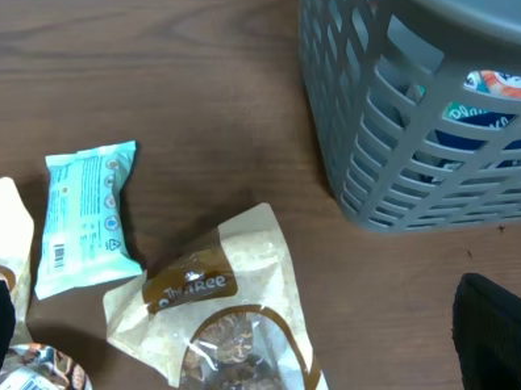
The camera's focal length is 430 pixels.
Input: To keep a tool well away from the tan PanTree pouch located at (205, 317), on which side of the teal packet located at (86, 259) should it wait, left or right in the image?
Output: Left.
Input: The teal packet located at (86, 259) is not as close as the tan PanTree pouch to which side edge of the photo, right or left?
Output: Right.
